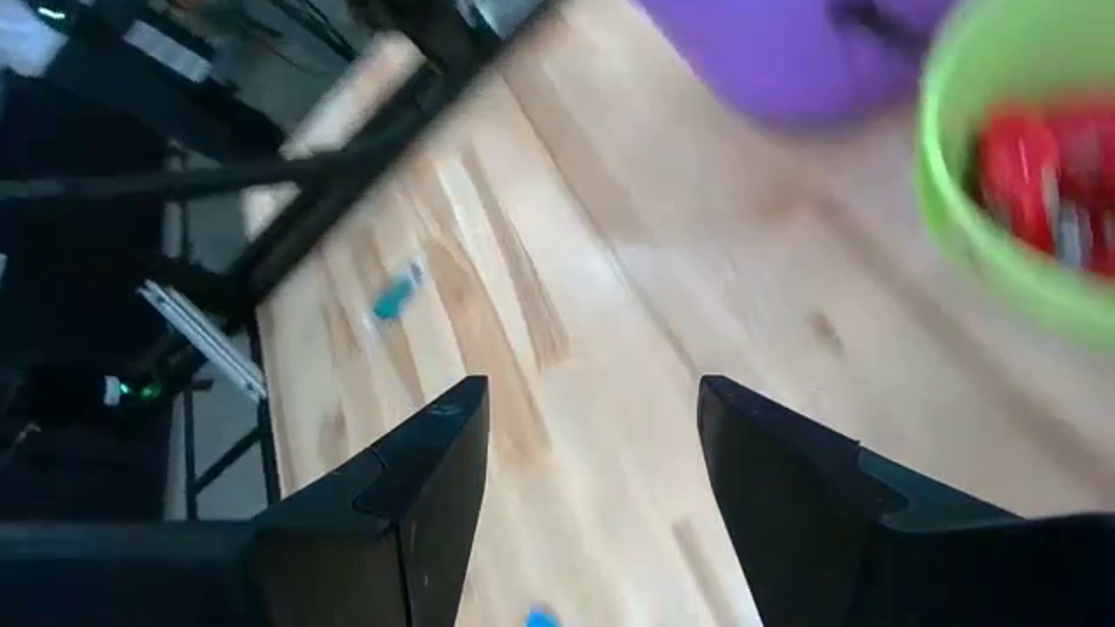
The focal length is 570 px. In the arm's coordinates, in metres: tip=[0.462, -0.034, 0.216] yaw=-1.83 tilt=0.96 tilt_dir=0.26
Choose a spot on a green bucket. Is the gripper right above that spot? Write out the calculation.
Green bucket: at (1023, 49)
Where the gripper would land: (839, 506)
Error right in the image ≈ 0.108 m
Error up in the image ≈ 0.146 m
Image right, in the arm's axes = (cos(yaw), sin(yaw)) = (cos(-1.83), sin(-1.83)) = (-0.256, -0.967)
Image up, in the arm's axes = (-sin(yaw), cos(yaw)) = (0.967, -0.256)
Move = error right × image right + error up × image up = 0.108 × (-0.256, -0.967) + 0.146 × (0.967, -0.256) = (0.114, -0.142) m
Target = tip + move = (0.462, -0.034) + (0.114, -0.142) = (0.576, -0.176) m
Distance to move = √(0.114² + (-0.142)²) = 0.182 m
Lined up (within 0.02 m)? 0.182 ≥ 0.02, so no
